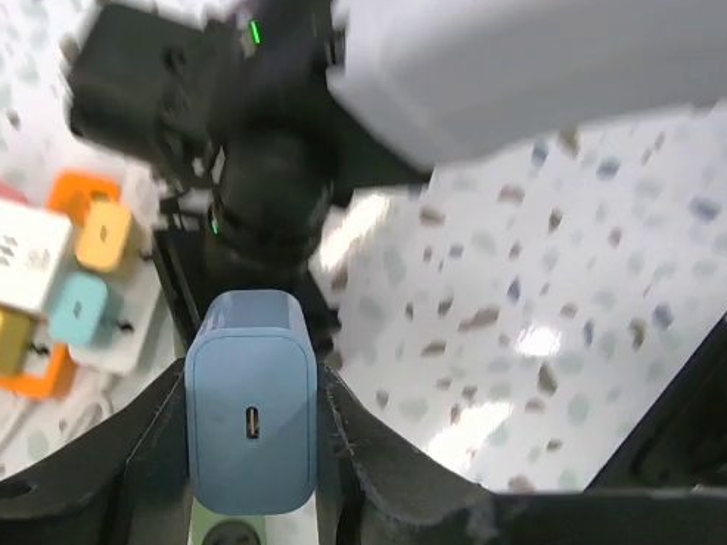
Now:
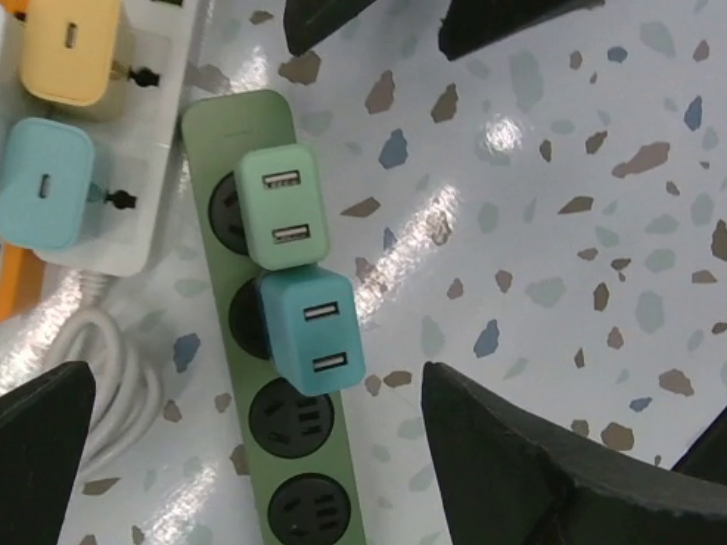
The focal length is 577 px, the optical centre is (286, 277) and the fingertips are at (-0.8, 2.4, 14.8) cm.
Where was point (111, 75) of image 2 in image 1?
[123, 254]
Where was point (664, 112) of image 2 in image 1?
[492, 289]
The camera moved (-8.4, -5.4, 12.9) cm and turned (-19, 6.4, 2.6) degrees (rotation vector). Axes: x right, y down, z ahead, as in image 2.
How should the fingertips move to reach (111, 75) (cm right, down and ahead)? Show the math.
Match in image 1: (123, 254)
Lens distortion: small
Corrected for the turn = (123, 254) rotated by (19, -6.4, -2.6) degrees = (30, 57)
Shift in x = 30 − 111 = -81 px
Pixels from centre = 30 − 286 = -256 px
Depth = (focal length × move right − pixels from centre × move ahead) ÷ shift = (577 × (-8.4) − (-256) × 12.9) ÷ (-81) = (-4846.8 − (-3302.4)) ÷ (-81) = -1544.4 ÷ (-81) = 19.1 cm
Right of the camera = (x − centre x) × depth ÷ focal length = (111 − 286) × 19.1 ÷ 577 = -5.8 cm
Down from the camera = (y − centre y) × depth ÷ focal length = (75 − 277) × 19.1 ÷ 577 = -6.7 cm
Offset = (right, down, depth) − fingertips = (-5.8, -6.7, 19.1) − (-0.8, 2.4, 14.8) = (-5.0, -9.1, 4.3) cm
Between the fingers? no
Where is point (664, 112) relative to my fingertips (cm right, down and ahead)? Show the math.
Match in image 1: (492, 289)
Lens distortion: small
Corrected for the turn = (492, 289) rotated by (19, -6.4, -2.6) degrees = (426, 86)
Shift in x = 426 − 664 = -238 px
Pixels from centre = 426 − 286 = 140 px
Depth = (focal length × move right − pixels from centre × move ahead) ÷ shift = (577 × (-8.4) − 140 × 12.9) ÷ (-238) = (-4846.8 − 1806) ÷ (-238) = -6652.8 ÷ (-238) = 28.0 cm
Right of the camera ≈ 18.6 cm
Down from the camera ≈ -8.1 cm
Offset = (right, down, depth) − fingertips = (18.6, -8.1, 28.0) − (-0.8, 2.4, 14.8) = (19.4, -10.5, 13.2) cm
Between the fingers? no
